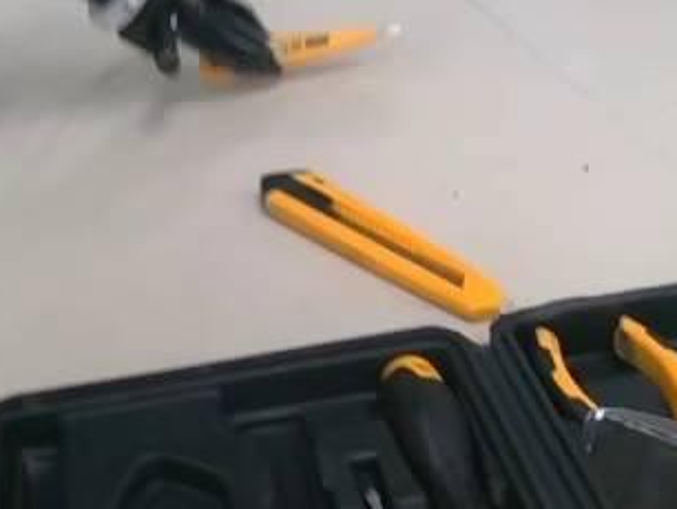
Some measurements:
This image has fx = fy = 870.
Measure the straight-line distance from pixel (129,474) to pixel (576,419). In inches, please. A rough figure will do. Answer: ~6 inches
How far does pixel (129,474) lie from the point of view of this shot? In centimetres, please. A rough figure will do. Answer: ~30 centimetres
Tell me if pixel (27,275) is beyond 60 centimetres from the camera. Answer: no
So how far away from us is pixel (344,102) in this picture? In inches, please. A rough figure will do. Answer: ~21 inches
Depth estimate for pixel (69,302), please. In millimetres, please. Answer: ~404 millimetres
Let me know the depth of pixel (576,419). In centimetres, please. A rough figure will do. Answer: ~31 centimetres
